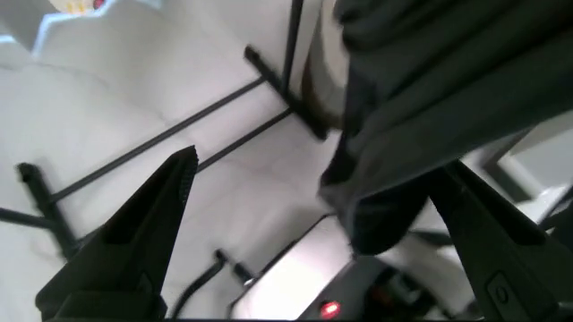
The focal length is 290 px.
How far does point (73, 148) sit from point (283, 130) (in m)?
0.587

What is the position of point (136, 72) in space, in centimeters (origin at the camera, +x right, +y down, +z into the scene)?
(-46.2, -28.5, 90.3)

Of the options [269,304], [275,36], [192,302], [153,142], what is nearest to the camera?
[269,304]

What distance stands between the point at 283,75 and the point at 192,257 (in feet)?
1.772

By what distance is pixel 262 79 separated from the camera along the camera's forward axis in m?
0.932

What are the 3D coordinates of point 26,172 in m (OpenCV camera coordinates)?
(-0.659, 0.023, 0.735)

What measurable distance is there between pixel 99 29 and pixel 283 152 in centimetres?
73.3

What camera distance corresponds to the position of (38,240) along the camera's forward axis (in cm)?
70.5

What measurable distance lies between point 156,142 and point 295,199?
421 millimetres

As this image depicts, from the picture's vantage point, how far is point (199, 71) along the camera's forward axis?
92.9 cm

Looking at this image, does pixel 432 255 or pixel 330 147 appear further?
pixel 330 147

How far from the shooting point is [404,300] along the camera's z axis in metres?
0.548

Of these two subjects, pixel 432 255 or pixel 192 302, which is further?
pixel 192 302

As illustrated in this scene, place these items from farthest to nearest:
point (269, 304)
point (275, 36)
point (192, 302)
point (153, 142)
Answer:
1. point (275, 36)
2. point (153, 142)
3. point (192, 302)
4. point (269, 304)

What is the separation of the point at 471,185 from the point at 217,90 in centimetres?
87.4

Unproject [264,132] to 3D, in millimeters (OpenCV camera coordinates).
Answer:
(-59, -90, 873)

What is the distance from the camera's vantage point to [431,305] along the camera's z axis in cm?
54.2

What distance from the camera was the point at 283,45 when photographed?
3.285 feet

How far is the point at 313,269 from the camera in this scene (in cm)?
51.2

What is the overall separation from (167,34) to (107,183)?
0.531 metres

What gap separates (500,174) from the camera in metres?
0.831

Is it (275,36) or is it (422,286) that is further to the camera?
(275,36)

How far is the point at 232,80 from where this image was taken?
3.043 feet
